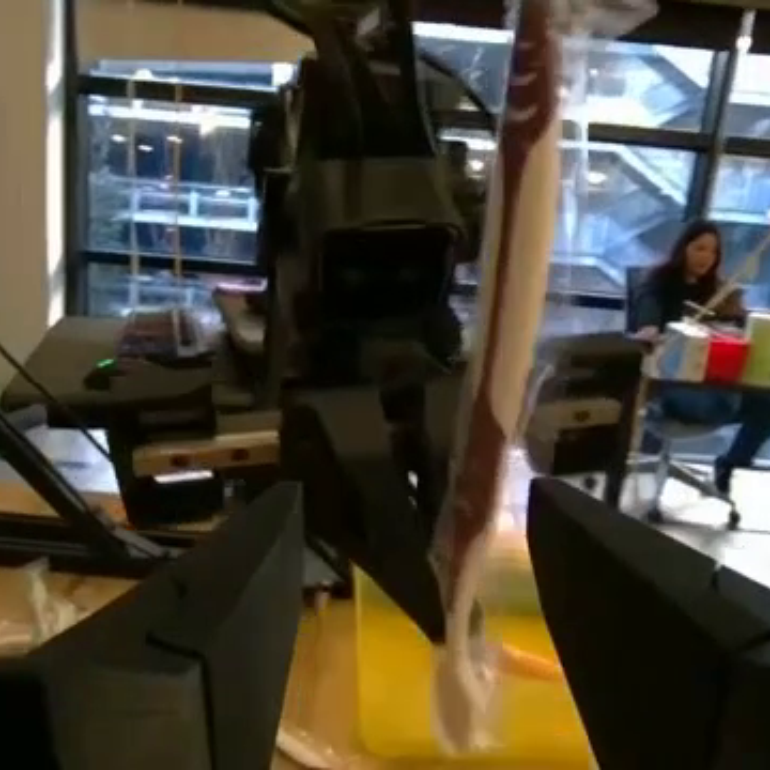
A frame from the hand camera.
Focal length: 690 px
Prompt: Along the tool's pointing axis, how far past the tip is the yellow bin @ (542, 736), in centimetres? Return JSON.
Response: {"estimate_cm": 24.5}

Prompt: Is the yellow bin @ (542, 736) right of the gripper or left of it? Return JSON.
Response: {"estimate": "right"}

